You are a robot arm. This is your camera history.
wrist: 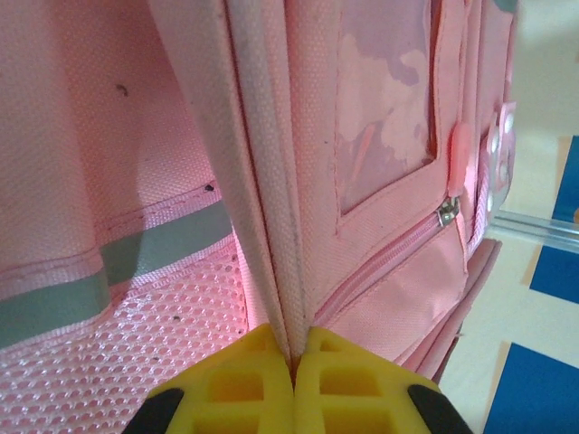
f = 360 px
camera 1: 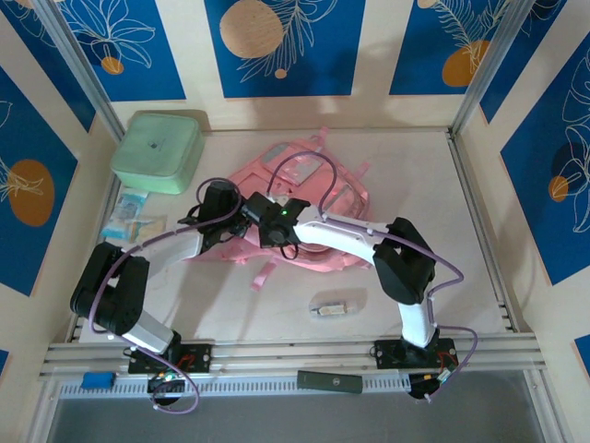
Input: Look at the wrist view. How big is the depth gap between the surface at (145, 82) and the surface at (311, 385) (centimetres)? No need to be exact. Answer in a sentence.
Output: It's 2 cm farther away.
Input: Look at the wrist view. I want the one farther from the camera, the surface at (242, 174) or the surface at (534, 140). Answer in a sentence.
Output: The surface at (534, 140) is farther.
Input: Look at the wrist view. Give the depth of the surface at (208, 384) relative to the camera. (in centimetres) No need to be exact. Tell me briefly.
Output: Around 6 cm.
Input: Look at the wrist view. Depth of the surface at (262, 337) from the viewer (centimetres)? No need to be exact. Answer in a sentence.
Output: It's roughly 8 cm from the lens.
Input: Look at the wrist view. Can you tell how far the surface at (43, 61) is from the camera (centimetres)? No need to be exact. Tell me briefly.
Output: Roughly 7 cm from the viewpoint.
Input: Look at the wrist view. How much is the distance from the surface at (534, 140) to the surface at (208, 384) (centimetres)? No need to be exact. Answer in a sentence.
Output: They're about 63 cm apart.
